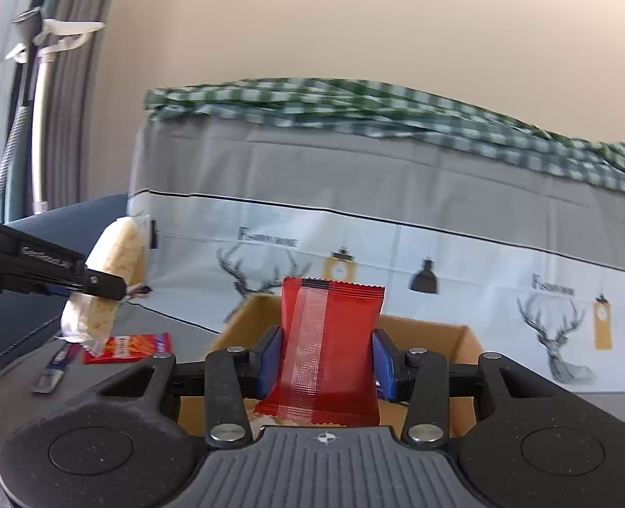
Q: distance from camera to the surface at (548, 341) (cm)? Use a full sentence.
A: Measured from the camera, the surface at (548, 341) is 53.1 centimetres away.
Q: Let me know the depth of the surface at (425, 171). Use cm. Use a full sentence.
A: Along the camera's viewing axis, the surface at (425, 171) is 62.1 centimetres out.
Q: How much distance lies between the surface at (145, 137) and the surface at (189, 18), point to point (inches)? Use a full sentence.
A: The vector from the surface at (145, 137) to the surface at (189, 18) has a length of 17.8 inches.
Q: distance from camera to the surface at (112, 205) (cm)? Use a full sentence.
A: Looking through the camera, the surface at (112, 205) is about 61.6 centimetres away.
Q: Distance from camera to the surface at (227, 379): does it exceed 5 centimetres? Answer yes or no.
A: yes
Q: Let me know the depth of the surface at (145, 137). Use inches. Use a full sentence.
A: The camera is separated from the surface at (145, 137) by 25.4 inches.
